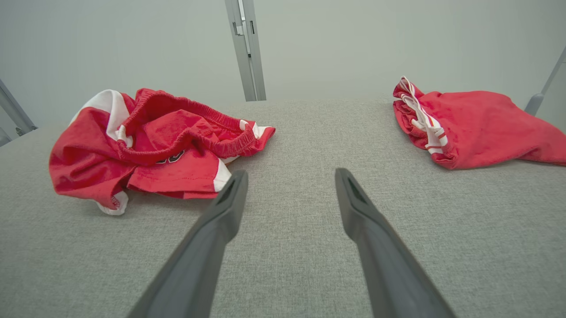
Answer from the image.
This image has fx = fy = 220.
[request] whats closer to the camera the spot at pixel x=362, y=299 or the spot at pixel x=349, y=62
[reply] The spot at pixel x=362, y=299
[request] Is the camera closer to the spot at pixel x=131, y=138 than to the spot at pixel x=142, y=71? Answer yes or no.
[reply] Yes
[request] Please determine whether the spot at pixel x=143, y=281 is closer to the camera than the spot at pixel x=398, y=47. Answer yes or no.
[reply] Yes
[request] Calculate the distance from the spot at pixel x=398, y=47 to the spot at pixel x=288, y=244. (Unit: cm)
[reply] 72.0 centimetres
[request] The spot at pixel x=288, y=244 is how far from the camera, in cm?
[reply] 19.1 centimetres
